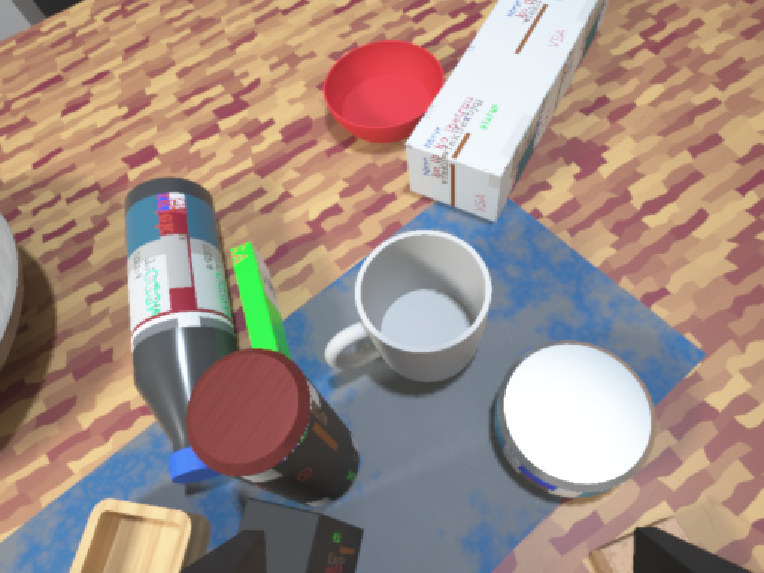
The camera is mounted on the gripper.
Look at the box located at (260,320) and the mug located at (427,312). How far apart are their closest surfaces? approx. 2.7 cm
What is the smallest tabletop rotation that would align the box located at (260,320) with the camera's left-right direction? approx. 72°
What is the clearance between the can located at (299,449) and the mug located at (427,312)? approx. 2.4 cm
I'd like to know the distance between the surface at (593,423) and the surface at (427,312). approx. 12.7 cm
